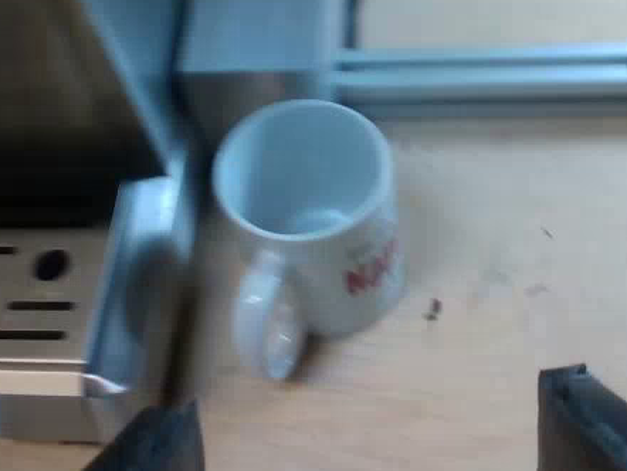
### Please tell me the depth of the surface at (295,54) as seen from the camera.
46.1 cm

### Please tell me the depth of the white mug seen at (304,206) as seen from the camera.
46.9 cm

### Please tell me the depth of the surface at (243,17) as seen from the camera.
48.3 cm

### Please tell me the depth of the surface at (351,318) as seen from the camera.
44.5 cm

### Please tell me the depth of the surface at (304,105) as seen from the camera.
42.3 cm

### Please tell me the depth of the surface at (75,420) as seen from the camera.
41.8 cm

